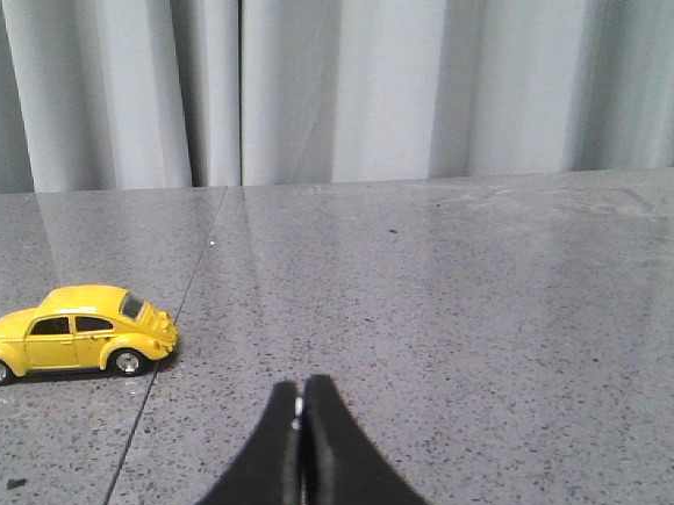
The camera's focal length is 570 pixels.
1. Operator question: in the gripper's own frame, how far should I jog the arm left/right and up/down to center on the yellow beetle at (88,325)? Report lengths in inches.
The gripper should go 4.5 inches to the left and 2.6 inches down.
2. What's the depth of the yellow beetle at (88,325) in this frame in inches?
Close to 11.9 inches.
